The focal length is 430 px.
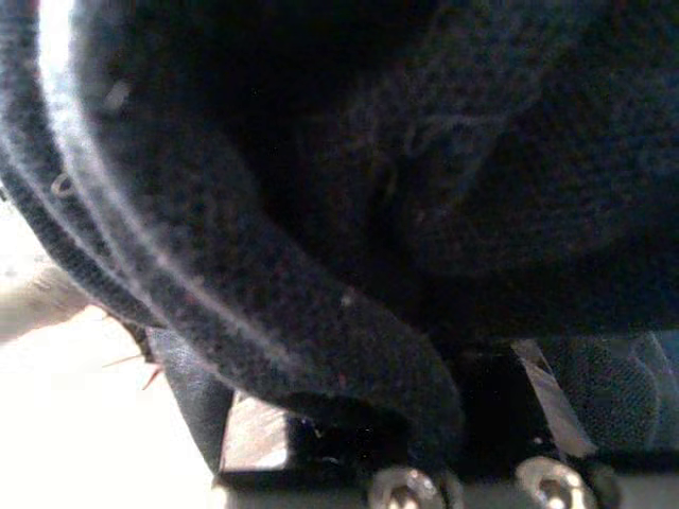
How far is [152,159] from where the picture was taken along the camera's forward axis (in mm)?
56

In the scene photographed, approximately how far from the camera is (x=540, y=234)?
0.173 ft

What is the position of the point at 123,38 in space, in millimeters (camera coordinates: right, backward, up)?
(-26, -51, 25)

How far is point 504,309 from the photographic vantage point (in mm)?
57

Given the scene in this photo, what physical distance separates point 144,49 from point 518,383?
67 millimetres

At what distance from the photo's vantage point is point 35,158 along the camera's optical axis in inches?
2.39

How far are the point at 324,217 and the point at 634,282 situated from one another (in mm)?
40

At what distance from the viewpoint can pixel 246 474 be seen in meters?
0.06

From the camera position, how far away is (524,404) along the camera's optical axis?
0.196 feet

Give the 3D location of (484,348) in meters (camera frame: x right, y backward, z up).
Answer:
(0.021, -0.064, -0.015)

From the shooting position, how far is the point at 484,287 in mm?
57

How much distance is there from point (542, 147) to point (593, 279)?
18mm

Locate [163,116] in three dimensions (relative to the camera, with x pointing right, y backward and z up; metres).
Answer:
(-0.023, -0.056, 0.018)

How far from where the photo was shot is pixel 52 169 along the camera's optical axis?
6.1 centimetres

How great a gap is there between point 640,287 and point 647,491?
0.03m

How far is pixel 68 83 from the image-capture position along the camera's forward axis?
52 millimetres
